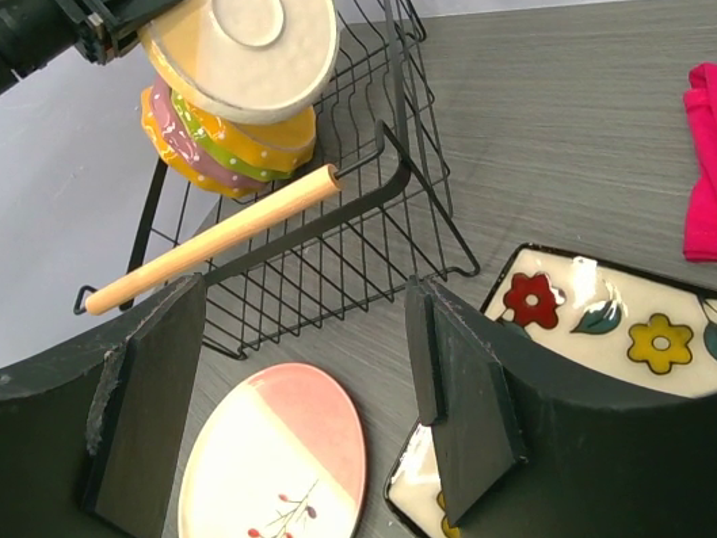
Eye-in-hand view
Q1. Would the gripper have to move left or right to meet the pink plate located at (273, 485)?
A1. left

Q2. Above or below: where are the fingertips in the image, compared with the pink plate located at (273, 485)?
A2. Above

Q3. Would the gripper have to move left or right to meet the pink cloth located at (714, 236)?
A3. right

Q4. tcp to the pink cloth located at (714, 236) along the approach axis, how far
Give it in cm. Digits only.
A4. 13.9

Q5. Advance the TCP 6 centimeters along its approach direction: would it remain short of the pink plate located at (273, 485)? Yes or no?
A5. No

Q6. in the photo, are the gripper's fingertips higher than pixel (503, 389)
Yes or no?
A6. Yes

